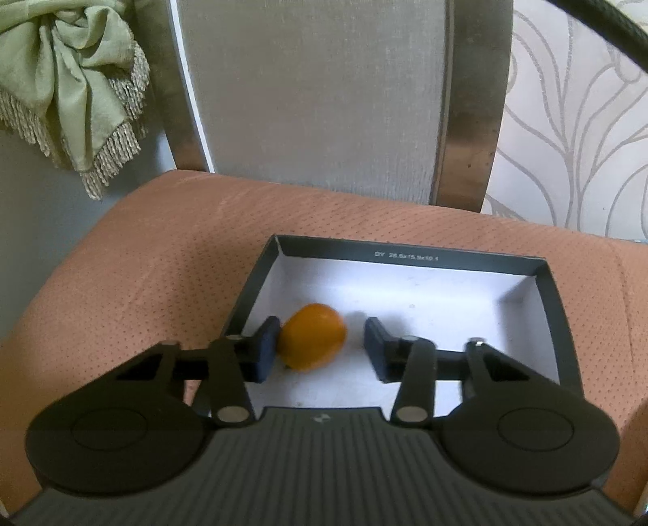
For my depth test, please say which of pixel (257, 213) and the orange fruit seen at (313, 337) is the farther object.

Pixel (257, 213)

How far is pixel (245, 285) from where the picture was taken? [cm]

15.7 cm

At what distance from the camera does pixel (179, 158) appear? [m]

0.368 m

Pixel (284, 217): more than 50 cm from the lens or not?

No

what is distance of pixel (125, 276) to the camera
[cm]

22.3 cm

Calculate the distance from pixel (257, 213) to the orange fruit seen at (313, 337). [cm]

16.1 cm

